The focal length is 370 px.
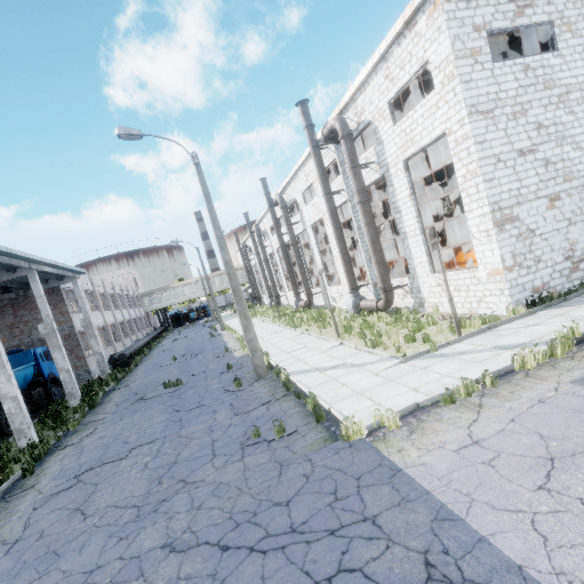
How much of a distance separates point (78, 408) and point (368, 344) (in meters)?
15.3

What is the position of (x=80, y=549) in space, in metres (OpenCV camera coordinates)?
(-3.72, 4.54, 6.15)

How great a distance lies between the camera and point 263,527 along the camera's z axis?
5.37 m

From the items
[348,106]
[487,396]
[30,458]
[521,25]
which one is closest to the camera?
[487,396]

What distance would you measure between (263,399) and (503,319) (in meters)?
8.69

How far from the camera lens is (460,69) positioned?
12.5m

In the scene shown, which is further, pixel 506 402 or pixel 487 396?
pixel 487 396

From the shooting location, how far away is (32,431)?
14263 mm

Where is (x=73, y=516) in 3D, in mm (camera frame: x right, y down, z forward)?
(-4613, 4748, 7414)

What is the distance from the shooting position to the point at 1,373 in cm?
1400

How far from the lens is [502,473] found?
5086 mm

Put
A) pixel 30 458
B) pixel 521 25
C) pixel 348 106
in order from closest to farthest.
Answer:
1. pixel 30 458
2. pixel 521 25
3. pixel 348 106

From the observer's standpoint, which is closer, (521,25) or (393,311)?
(521,25)

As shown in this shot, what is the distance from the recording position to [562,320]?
1082cm

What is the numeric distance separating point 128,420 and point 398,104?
862 inches

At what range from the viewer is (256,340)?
14312 mm

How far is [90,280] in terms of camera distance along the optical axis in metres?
35.2

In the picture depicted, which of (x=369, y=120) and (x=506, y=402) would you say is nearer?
(x=506, y=402)

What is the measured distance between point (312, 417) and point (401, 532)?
178 inches

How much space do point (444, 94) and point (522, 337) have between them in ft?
28.7

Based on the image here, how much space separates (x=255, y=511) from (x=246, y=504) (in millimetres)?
323

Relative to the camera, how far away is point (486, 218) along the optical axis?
1287 cm

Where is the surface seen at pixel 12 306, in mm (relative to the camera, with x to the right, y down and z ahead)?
(-20082, 1144, 26035)
